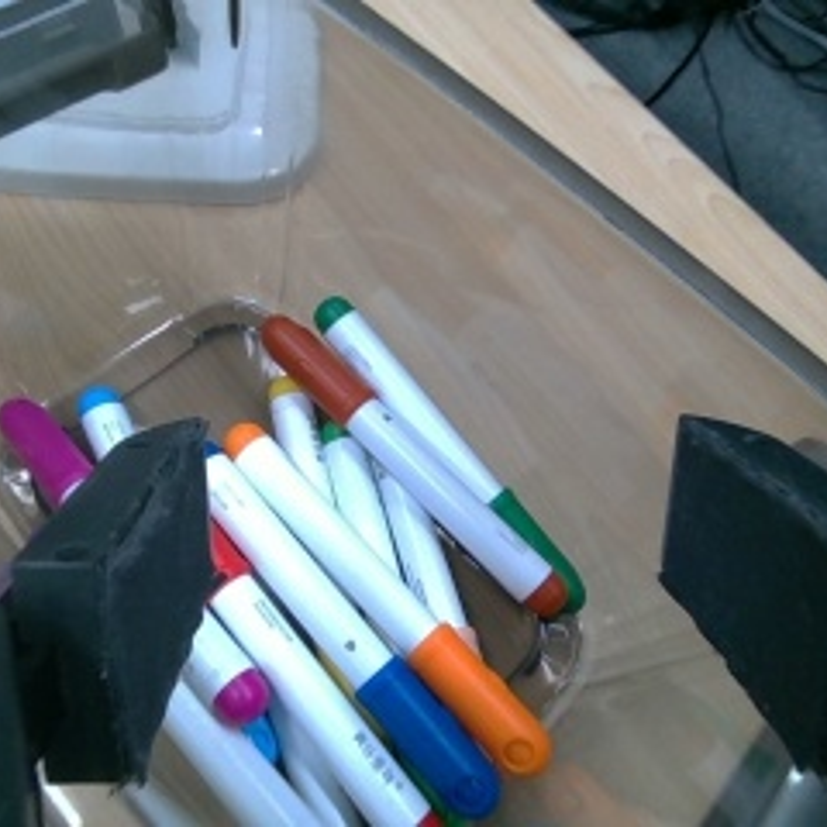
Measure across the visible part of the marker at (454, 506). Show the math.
True size ≈ 13.6 cm
Edge pixels: (267, 321), (559, 609)
Size in the image = √((559 - 267)² + (609 - 321)²) = 410 px
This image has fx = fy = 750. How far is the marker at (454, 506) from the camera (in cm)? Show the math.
Depth = focal length · true size / size in the image = 750 · 13.6 / 410 = 24.9 cm
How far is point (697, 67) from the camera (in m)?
1.54
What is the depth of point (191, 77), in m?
0.22
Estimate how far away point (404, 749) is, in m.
0.20
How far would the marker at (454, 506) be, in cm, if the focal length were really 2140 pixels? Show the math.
Depth = focal length · true size / size in the image = 2140 · 13.6 / 410 = 71.0 cm
